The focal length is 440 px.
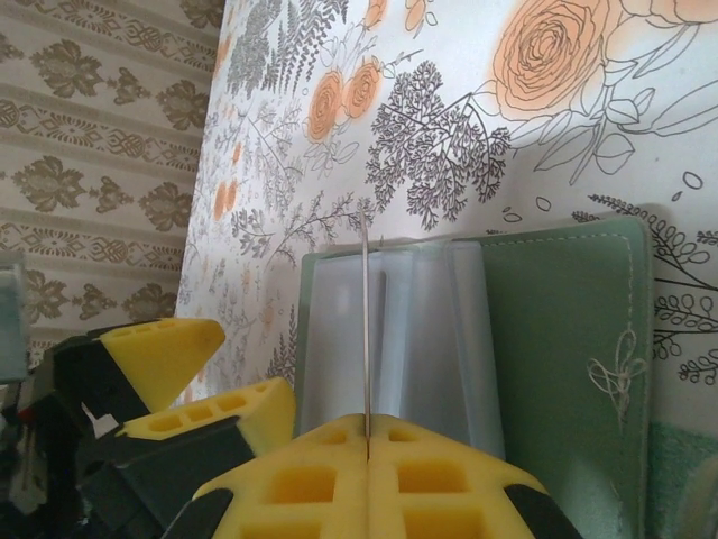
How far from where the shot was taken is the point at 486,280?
0.128 meters

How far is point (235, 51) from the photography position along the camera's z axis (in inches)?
18.17

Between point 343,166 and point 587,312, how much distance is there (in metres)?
0.145

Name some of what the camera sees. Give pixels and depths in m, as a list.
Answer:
- small stitched emblem (618, 376): 0.094 m
- green card holder (561, 337): 0.106 m

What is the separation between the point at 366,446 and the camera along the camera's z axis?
0.076 metres

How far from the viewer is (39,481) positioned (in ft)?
0.490

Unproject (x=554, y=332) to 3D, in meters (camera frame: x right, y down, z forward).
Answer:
(0.048, 0.016, 0.108)

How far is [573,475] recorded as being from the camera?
99mm

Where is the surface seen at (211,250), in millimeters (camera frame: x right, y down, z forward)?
(-148, -18, 429)

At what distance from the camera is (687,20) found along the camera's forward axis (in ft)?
0.305

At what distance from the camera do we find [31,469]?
15.0cm

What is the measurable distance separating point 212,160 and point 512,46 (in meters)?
0.407

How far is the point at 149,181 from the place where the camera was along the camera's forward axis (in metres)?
0.587

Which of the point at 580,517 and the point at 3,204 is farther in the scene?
the point at 3,204

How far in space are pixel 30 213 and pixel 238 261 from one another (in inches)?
14.02

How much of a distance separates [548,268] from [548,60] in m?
0.060

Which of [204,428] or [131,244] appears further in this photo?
[131,244]
